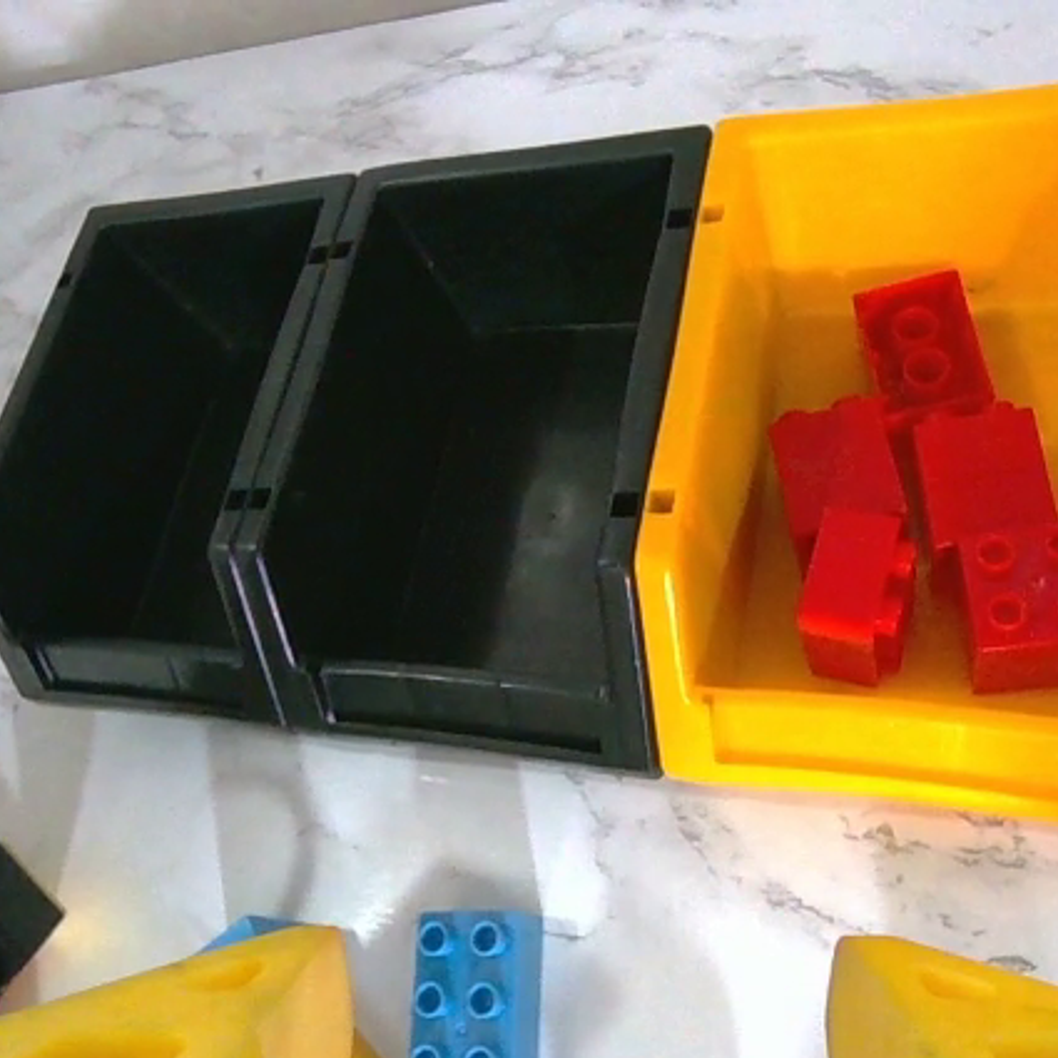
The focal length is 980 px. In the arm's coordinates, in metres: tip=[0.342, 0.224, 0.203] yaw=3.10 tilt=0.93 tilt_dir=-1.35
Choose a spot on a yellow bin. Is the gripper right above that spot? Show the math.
Yellow bin: at (760, 349)
Going straight down, the gripper lands at: (831, 1045)
Gap right in the picture ≈ 0.003 m
Gap up in the picture ≈ 0.190 m
Picture right, in the arm's axes = (cos(yaw), sin(yaw)) = (cos(3.10), sin(3.10)) = (-0.999, 0.042)
Picture up, in the arm's axes = (-sin(yaw), cos(yaw)) = (-0.042, -0.999)
Move = gap right · picture right + gap up · picture up = 0.003 · (-0.999, 0.042) + 0.190 · (-0.042, -0.999) = (-0.011, -0.190) m
New position = tip + move = (0.342, 0.224) + (-0.011, -0.190) = (0.331, 0.034) m
Length of the move = √((-0.011)² + (-0.190)²) = 0.190 m
Lined up (within 0.02 m)? 0.190 ≥ 0.02, so no
